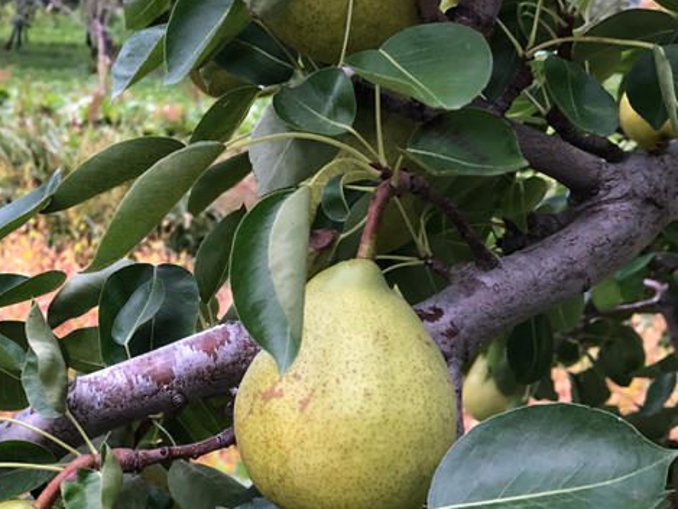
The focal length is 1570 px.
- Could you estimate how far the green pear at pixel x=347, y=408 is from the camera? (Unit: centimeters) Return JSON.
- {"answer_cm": 59.1}
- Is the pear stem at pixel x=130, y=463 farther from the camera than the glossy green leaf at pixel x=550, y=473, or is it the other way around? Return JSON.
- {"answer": "pear stem"}
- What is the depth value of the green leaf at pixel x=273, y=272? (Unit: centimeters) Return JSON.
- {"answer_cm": 55.0}
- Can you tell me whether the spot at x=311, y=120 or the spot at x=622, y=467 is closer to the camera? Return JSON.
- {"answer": "spot at x=622, y=467"}
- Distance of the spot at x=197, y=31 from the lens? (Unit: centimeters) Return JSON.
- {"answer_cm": 62.1}
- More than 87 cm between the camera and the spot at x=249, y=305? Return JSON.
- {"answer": false}
